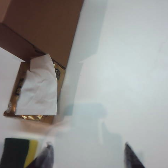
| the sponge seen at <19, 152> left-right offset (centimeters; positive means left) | 18 |
